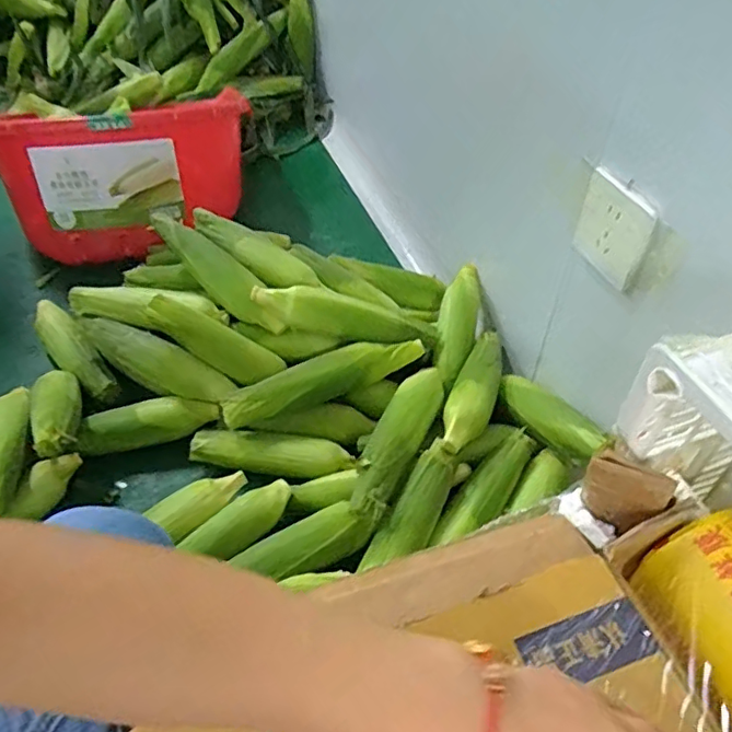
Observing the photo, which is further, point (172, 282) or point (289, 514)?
point (172, 282)

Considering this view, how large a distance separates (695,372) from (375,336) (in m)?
0.524

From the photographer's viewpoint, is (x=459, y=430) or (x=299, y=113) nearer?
(x=459, y=430)

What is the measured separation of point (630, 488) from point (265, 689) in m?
0.280

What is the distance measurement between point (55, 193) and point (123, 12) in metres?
0.653

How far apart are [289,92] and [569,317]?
97.8 cm

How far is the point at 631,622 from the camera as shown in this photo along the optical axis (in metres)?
0.385

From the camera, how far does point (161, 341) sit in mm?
825

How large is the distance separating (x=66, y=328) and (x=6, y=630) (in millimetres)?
747

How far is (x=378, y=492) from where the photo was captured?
666 millimetres

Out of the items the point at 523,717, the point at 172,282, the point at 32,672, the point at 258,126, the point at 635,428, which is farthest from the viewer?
the point at 258,126

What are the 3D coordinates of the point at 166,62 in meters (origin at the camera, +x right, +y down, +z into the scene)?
(-0.440, -0.669, 1.378)

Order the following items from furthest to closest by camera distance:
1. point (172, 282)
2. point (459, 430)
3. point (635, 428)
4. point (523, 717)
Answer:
point (172, 282) > point (459, 430) > point (635, 428) > point (523, 717)

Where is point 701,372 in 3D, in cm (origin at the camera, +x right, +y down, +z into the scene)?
(18.7, 0.4, 34.1)

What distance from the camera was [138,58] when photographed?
1454 millimetres

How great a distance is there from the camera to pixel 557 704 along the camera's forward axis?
0.884ft

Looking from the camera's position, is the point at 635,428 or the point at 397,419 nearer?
the point at 635,428

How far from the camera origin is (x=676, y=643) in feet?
1.235

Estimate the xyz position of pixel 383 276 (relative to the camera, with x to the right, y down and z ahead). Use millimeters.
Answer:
(27, -137, 944)

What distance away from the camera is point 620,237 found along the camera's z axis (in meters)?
0.594

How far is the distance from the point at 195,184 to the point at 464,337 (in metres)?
0.552

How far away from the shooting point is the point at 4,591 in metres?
0.236

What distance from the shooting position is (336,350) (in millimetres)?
816
